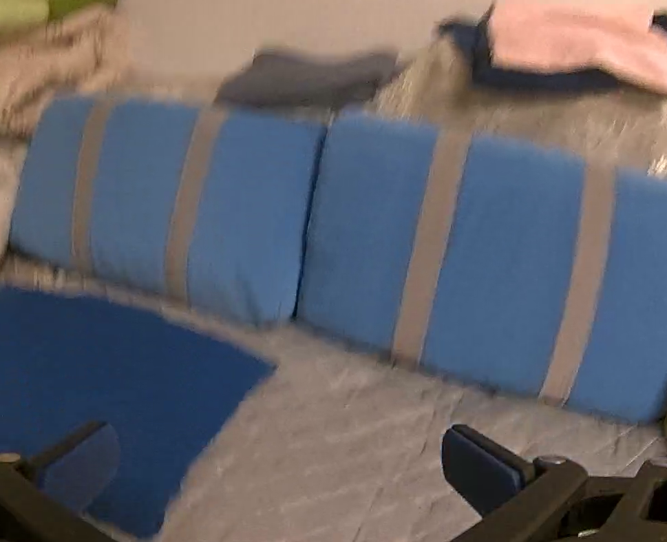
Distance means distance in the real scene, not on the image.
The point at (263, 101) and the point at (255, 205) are 8.3 in apart.
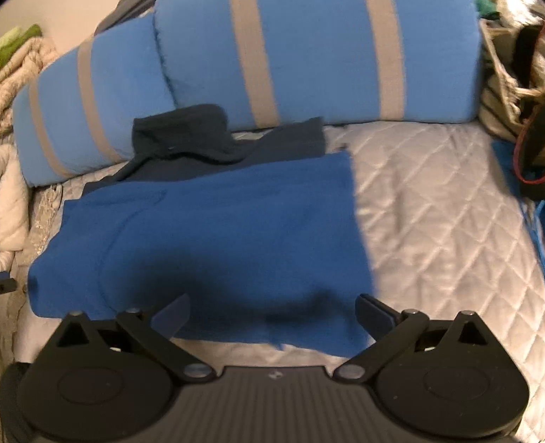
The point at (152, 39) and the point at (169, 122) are 8.8 in apart.
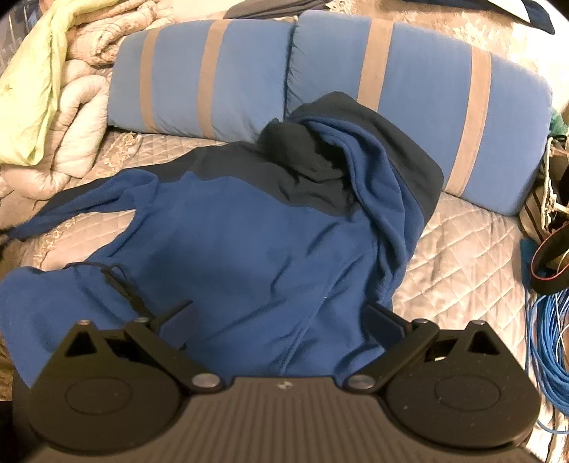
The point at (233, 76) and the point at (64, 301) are 22.3 in apart.
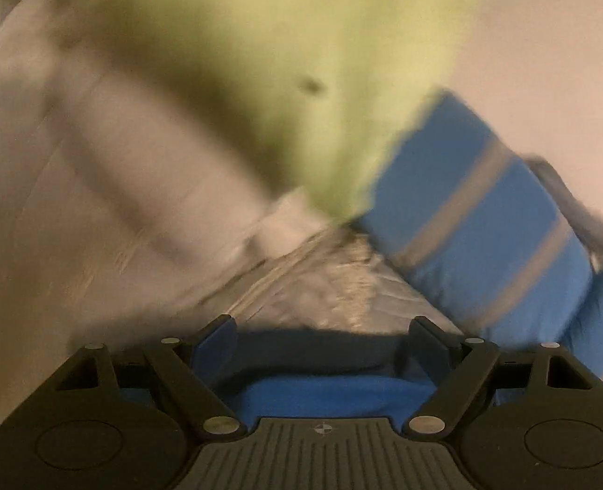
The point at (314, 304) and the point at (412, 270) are 9.2 in apart.
